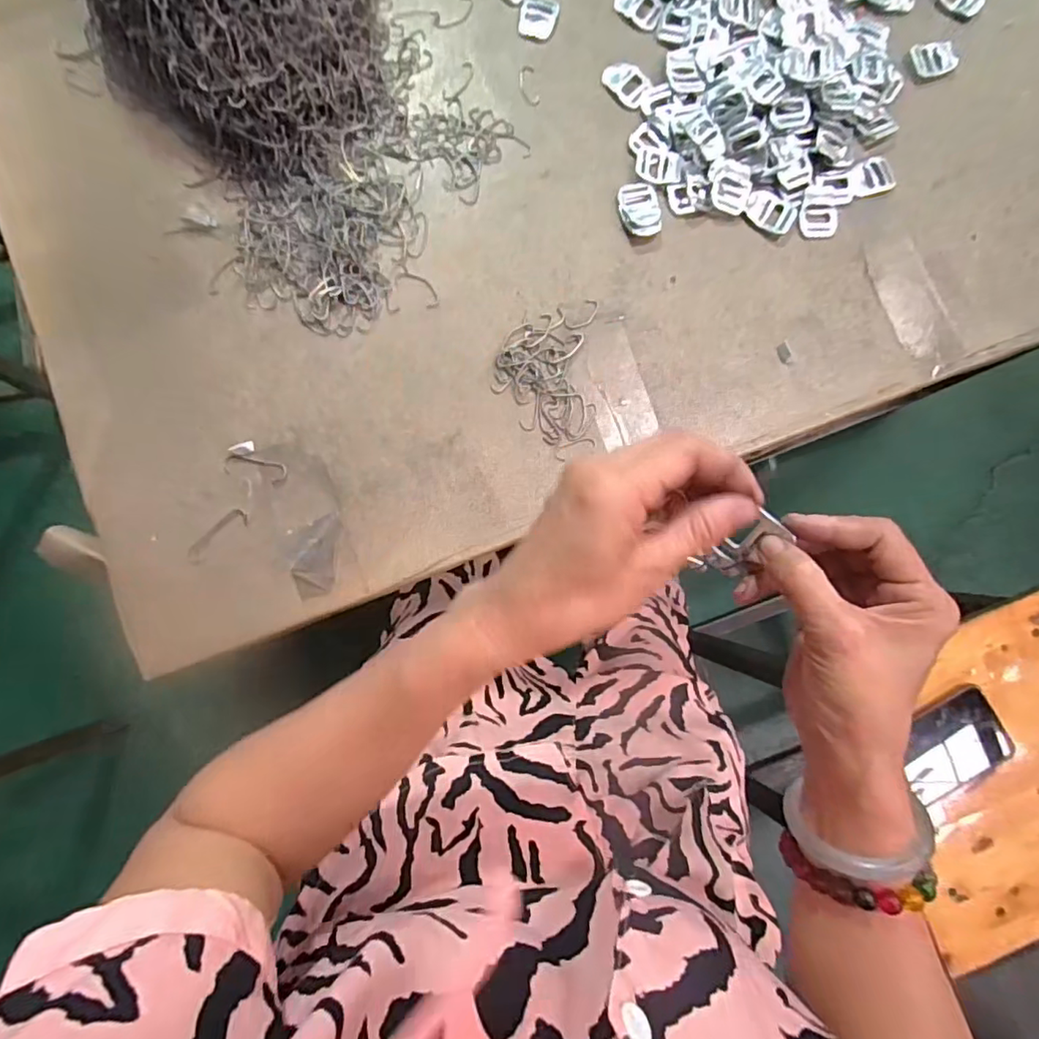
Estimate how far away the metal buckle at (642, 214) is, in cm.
45.6
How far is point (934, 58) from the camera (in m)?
0.48
